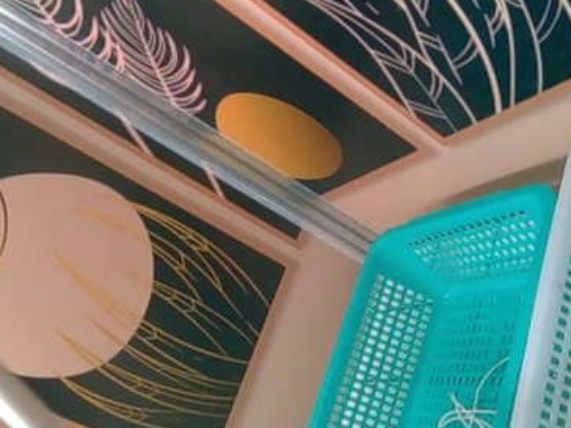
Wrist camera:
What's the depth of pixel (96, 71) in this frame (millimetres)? Estimated at 812 millimetres.
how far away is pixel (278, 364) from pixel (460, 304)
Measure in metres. 0.289 metres or so.
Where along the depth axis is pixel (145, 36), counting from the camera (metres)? The depth is 0.738 metres.
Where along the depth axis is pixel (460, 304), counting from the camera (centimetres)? It's roughly 70.0 centimetres from the lens.
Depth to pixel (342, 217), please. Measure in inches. Estimated at 37.1 inches.
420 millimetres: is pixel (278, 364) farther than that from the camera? yes
